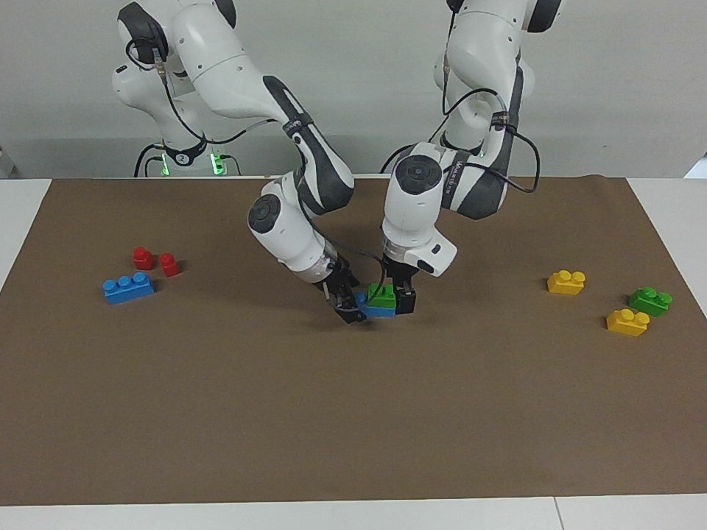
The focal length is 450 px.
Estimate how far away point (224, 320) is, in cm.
98.9
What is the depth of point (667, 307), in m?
0.994
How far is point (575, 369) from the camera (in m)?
0.930
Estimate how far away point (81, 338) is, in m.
0.953
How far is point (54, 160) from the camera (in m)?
1.927
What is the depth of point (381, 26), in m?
1.543
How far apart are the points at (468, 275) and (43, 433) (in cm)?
93.2
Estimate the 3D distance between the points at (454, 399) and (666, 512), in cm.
39.2
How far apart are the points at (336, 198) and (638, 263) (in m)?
0.812
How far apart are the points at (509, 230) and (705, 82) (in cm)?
135.7
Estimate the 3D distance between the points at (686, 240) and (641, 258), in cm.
14.8
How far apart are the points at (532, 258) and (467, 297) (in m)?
0.210
